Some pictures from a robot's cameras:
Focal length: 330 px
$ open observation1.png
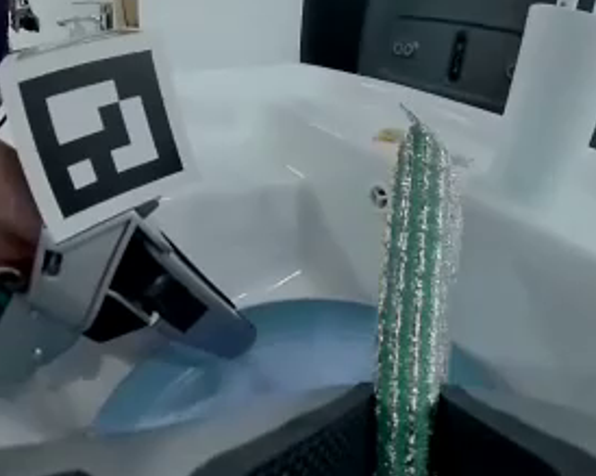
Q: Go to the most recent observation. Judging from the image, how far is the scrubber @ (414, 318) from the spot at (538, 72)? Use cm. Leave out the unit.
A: 14.6
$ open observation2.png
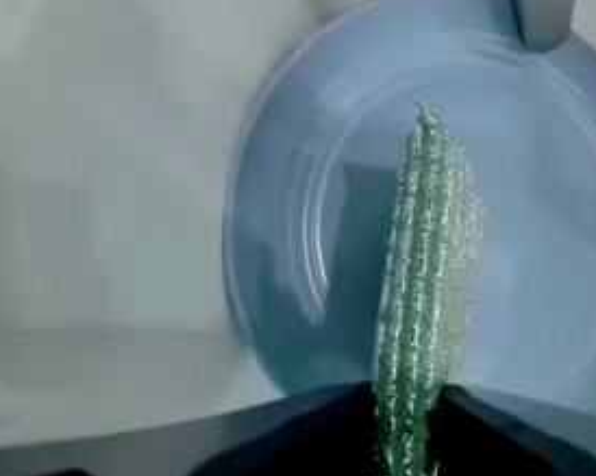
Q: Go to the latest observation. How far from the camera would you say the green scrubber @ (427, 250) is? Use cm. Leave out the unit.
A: 9.5
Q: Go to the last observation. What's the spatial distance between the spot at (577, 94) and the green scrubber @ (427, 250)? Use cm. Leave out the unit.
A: 16.2
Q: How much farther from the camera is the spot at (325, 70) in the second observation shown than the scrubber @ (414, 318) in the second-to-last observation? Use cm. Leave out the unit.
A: 6.4
